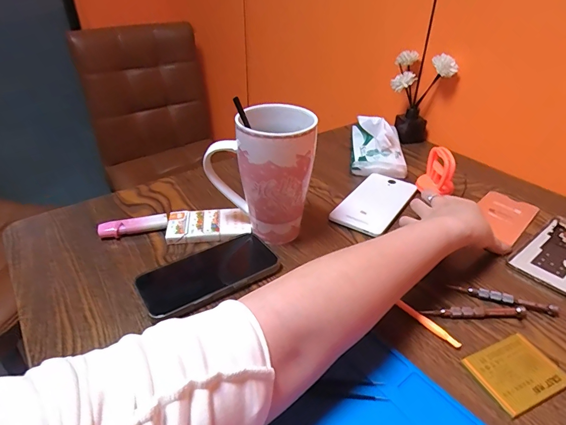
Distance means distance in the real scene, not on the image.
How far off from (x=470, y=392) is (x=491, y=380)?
0.021 m

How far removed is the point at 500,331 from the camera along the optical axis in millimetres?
369

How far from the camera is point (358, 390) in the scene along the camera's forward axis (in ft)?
1.028

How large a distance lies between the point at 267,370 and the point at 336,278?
0.084 meters

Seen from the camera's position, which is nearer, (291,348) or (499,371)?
(291,348)

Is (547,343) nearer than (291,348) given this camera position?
No

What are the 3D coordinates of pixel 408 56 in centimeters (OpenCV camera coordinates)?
(22.8, -28.4, 69.0)

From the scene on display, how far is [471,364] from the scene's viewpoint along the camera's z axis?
13.16 inches

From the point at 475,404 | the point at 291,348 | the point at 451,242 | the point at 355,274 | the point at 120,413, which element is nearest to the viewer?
the point at 120,413

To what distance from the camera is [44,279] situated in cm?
41.7

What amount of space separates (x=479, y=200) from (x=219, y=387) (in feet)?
1.656

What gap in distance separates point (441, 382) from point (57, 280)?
15.81 inches

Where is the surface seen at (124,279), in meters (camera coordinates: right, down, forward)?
(-0.177, 0.074, 0.423)

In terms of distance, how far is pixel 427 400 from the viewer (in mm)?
307

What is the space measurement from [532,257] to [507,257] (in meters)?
0.029

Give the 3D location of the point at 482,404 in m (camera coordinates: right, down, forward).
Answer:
(0.163, 0.157, 0.311)

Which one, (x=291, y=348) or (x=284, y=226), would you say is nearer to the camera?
(x=291, y=348)

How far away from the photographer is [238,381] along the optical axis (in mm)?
211

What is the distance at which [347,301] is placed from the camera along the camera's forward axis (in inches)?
10.77

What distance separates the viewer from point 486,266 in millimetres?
457

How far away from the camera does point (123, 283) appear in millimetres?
414

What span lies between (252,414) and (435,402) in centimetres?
17.3

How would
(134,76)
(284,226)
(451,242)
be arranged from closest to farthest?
(451,242), (284,226), (134,76)
